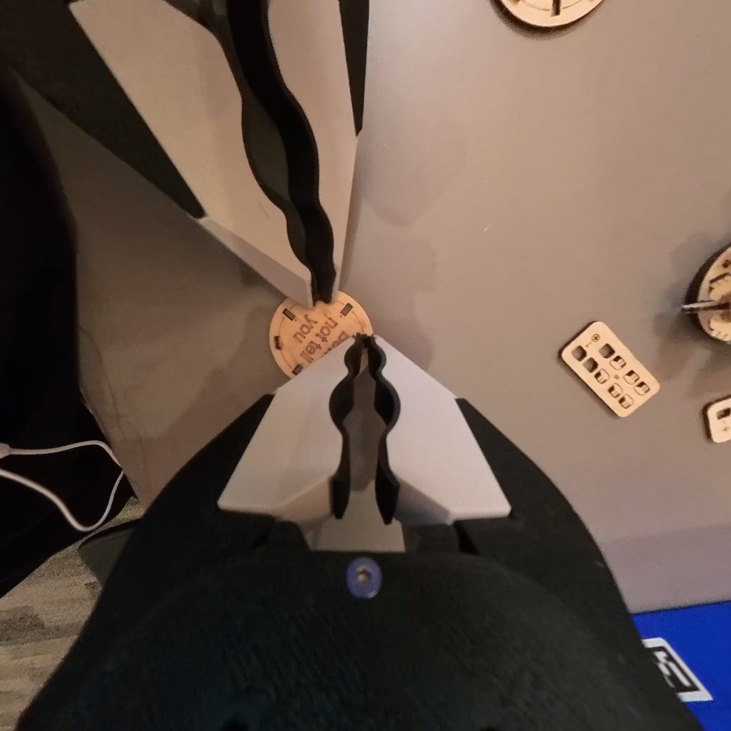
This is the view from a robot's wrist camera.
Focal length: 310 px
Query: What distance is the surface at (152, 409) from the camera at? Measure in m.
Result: 0.172
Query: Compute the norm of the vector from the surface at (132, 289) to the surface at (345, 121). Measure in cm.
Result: 12.9
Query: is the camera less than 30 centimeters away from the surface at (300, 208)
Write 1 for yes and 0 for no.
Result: 1
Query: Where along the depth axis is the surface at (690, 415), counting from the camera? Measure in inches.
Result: 6.6
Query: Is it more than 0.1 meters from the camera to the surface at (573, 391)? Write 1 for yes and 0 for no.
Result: 1
